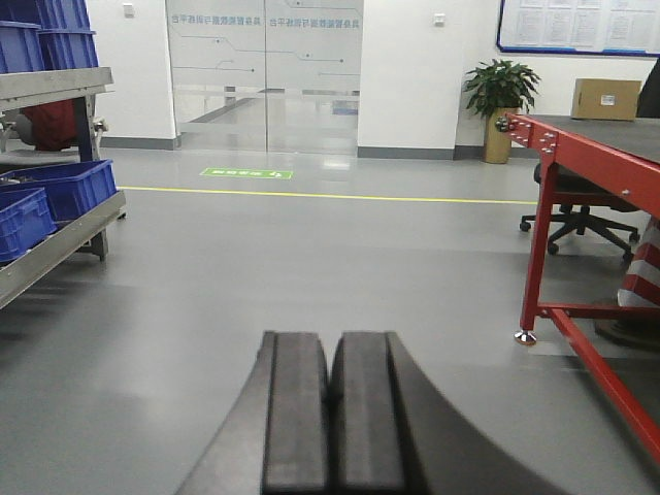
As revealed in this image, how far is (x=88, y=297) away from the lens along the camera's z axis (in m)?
2.118

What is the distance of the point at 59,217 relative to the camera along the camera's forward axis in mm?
2000

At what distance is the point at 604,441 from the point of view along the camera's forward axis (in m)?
1.399

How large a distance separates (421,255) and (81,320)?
1.591 m

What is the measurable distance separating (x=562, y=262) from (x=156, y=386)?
2.019 meters

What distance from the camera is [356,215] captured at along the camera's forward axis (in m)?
3.257

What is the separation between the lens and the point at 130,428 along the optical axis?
140.6 centimetres

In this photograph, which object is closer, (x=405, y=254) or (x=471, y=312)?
(x=471, y=312)

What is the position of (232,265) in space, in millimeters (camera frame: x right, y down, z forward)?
(-464, 163, 2462)

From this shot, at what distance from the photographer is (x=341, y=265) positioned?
2497 mm

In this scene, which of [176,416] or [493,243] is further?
[493,243]

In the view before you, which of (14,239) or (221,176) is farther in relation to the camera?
(221,176)

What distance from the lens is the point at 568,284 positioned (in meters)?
2.358

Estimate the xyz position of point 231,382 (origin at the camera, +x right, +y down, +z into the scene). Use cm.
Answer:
(-30.5, 47.3, 160.6)

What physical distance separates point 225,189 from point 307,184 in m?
0.642

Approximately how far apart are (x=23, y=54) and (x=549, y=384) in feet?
6.400

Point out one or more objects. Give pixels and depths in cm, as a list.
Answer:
- red table [608,139]: 153.0 cm
- box [606,99]: 195.3 cm

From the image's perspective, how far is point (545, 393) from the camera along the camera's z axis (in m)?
1.597
